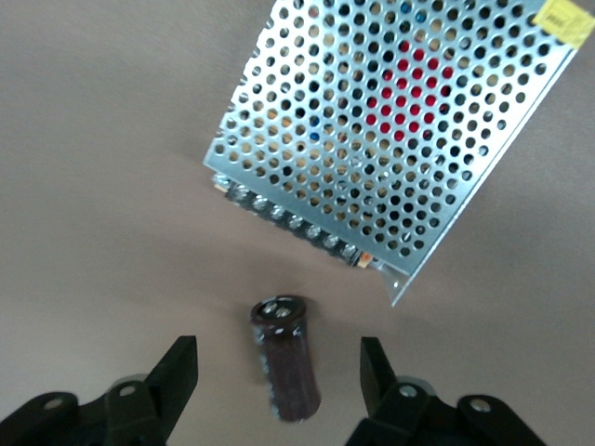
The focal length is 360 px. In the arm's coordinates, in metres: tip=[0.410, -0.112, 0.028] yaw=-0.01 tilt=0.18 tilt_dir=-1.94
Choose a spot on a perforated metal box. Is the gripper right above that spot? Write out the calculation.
Perforated metal box: at (390, 130)
Spot straight below the gripper: (281, 342)
Offset right in the picture ≈ 0.047 m
Offset up in the picture ≈ 0.101 m
Picture right, in the arm's axes = (cos(yaw), sin(yaw)) = (cos(-0.01), sin(-0.01)) = (1.000, -0.010)
Picture up, in the arm's axes = (-sin(yaw), cos(yaw)) = (0.010, 1.000)
Move = offset right · picture right + offset up · picture up = 0.047 · (1.000, -0.010) + 0.101 · (0.010, 1.000) = (0.048, 0.101) m
New position = tip + move = (0.410, -0.112) + (0.048, 0.101) = (0.458, -0.011) m
Distance to move = √(0.048² + 0.101²) = 0.112 m
Lined up (within 0.02 m)? 0.112 ≥ 0.02, so no
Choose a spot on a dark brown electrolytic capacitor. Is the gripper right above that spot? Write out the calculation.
Dark brown electrolytic capacitor: at (286, 357)
Spot straight below the gripper: (281, 342)
Offset right in the picture ≈ 0.002 m
Offset up in the picture ≈ -0.009 m
Picture right, in the arm's axes = (cos(yaw), sin(yaw)) = (cos(-0.01), sin(-0.01)) = (1.000, -0.010)
Picture up, in the arm's axes = (-sin(yaw), cos(yaw)) = (0.010, 1.000)
Move = offset right · picture right + offset up · picture up = 0.002 · (1.000, -0.010) + (-0.009) · (0.010, 1.000) = (0.002, -0.009) m
New position = tip + move = (0.410, -0.112) + (0.002, -0.009) = (0.412, -0.121) m
Distance to move = √(0.002² + (-0.009)²) = 0.009 m
Lined up (within 0.02 m)? 0.009 < 0.02, so yes
